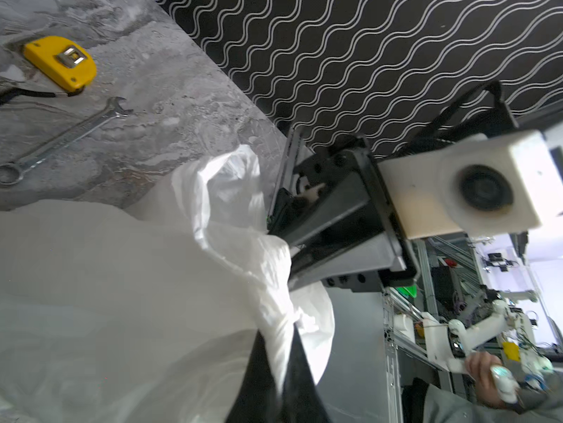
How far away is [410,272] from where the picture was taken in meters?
0.16

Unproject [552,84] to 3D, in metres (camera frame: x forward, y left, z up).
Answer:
(0.450, -0.532, 0.233)

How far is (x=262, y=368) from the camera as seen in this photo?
68 mm

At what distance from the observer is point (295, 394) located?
6.6 cm

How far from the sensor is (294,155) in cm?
63.2

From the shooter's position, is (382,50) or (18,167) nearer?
(18,167)

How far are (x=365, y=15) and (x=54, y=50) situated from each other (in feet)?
1.59

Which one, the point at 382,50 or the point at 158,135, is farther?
the point at 382,50

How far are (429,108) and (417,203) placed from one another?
0.51 m

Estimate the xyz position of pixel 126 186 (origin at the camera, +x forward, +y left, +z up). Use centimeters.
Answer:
(32.1, 21.2, 3.3)

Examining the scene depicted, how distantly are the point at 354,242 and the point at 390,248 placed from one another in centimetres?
2.4

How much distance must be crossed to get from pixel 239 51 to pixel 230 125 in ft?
0.59

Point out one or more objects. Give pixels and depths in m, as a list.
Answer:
- yellow tape measure (58, 60): 0.278 m
- wrench (55, 143): 0.275 m

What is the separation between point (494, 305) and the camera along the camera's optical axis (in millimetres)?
883

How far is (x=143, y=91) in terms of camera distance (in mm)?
371

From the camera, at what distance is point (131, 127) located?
344 mm

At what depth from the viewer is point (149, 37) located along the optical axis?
40.4 cm

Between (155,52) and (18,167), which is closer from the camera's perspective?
(18,167)
